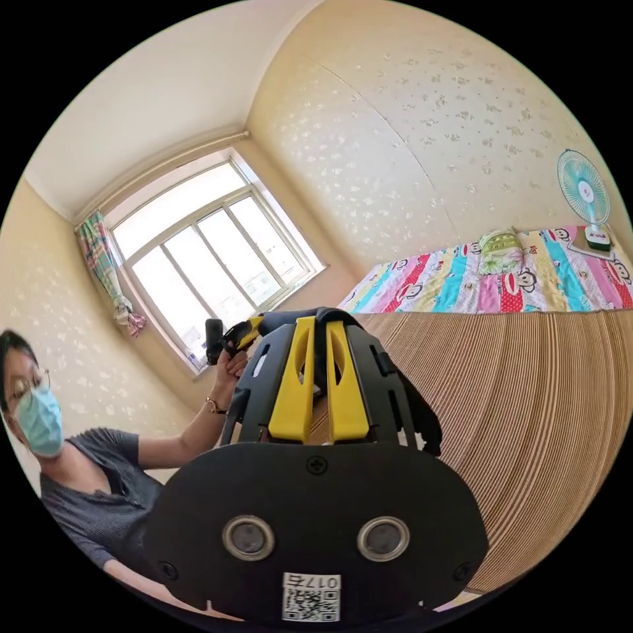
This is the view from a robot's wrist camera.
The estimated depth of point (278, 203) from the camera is 5.9 feet.
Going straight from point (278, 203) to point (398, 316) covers 5.9 feet.
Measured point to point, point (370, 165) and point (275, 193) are 3.8 feet apart.
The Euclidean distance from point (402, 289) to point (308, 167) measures 5.2 feet.
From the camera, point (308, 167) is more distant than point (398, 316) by 1.9 feet.
